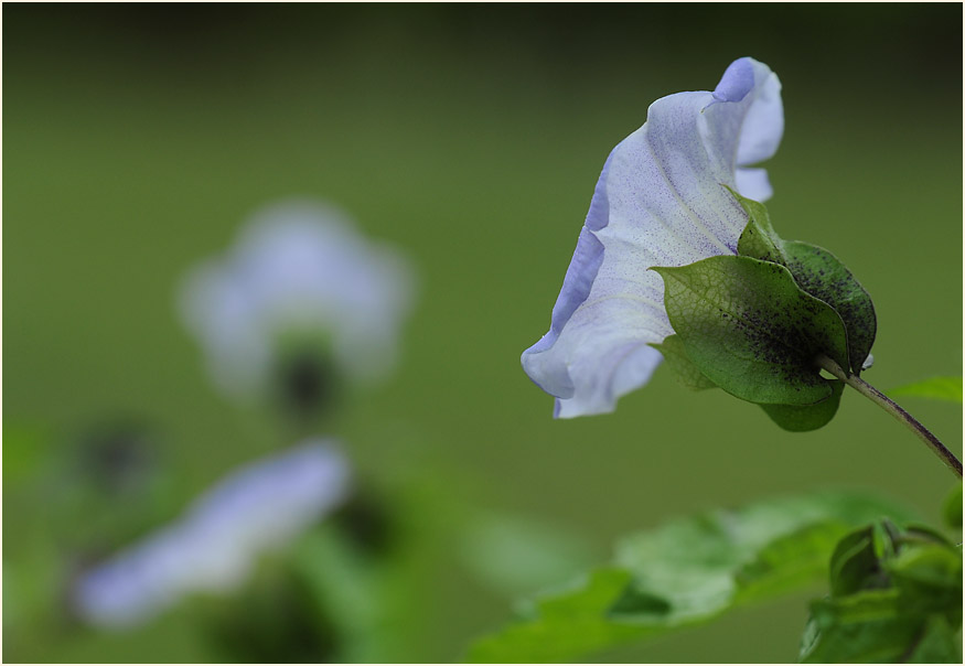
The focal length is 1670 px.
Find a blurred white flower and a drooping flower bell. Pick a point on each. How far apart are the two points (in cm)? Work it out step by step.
Blurred white flower: at (217, 535), depth ≈ 21.8 cm
Drooping flower bell: at (654, 229), depth ≈ 13.3 cm
Offset across the image ≈ 6.0 cm
Depth offset = 21.8 − 13.3 = 8.5 cm
Straight-line distance = √(offset across the image² + depth offset²) = √(6.0² + 8.5²) = 10.4 cm
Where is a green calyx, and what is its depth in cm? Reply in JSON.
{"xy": [768, 324], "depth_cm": 13.2}
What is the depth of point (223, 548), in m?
0.219
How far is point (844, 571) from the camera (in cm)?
13.2
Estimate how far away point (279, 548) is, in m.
0.230
